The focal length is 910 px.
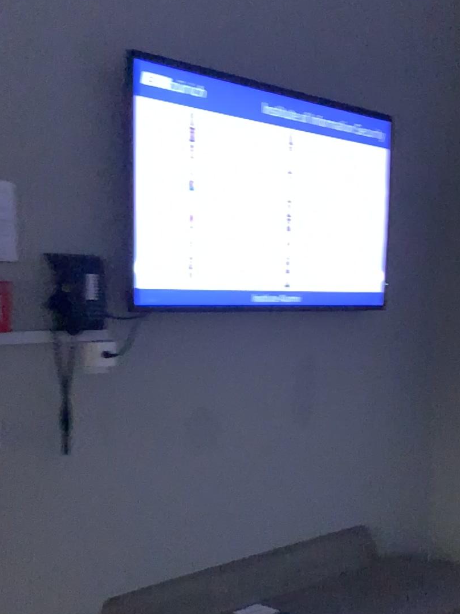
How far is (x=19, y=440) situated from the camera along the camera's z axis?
248cm

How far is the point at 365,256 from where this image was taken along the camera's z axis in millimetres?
3438

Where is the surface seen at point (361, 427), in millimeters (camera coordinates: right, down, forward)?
(523, 482, 3596)

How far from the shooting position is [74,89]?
2.59 m

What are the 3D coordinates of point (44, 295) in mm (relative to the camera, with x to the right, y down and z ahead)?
(-506, -31, 2503)

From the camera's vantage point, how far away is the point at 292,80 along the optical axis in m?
3.24

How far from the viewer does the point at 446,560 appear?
3778mm

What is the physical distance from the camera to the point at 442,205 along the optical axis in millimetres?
3890

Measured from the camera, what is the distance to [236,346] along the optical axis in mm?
3082

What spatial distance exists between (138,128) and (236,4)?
0.65 meters

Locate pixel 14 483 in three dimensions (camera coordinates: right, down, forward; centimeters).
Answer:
(-59, 48, 247)

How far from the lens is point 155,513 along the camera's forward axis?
2842mm

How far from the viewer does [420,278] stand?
3830 millimetres

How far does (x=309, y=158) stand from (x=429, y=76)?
36.5 inches
